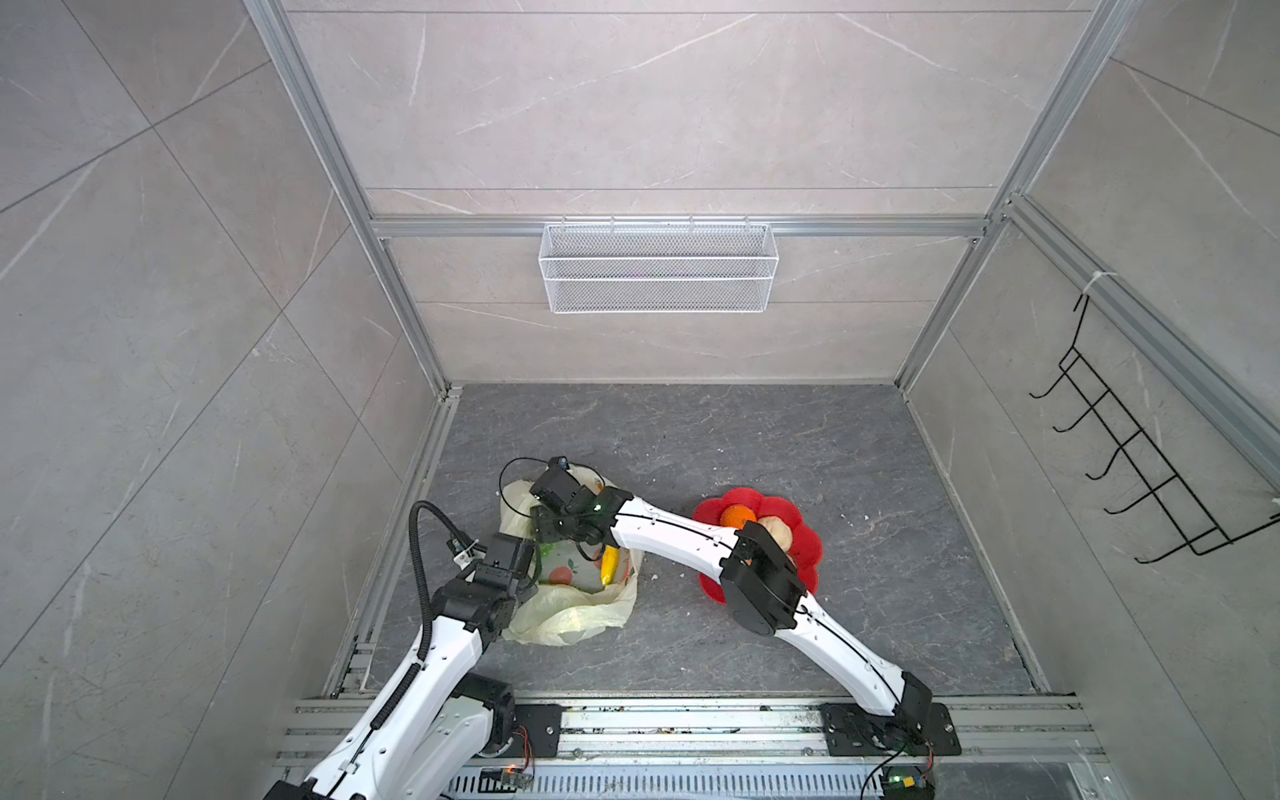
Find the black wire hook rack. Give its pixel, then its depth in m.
(1203, 535), 0.593 m
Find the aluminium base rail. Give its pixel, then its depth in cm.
(593, 732), 76.3 cm
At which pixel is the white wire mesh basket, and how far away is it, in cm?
(581, 275), 95.2 cm
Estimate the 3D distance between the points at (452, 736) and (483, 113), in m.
0.910
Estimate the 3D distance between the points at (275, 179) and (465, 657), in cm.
73.5
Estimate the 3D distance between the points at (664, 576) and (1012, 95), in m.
0.998
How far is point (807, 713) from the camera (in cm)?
77.7
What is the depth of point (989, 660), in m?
0.821
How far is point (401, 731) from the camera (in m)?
0.451
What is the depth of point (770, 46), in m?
0.727
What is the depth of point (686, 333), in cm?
115.7
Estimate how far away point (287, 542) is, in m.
0.771
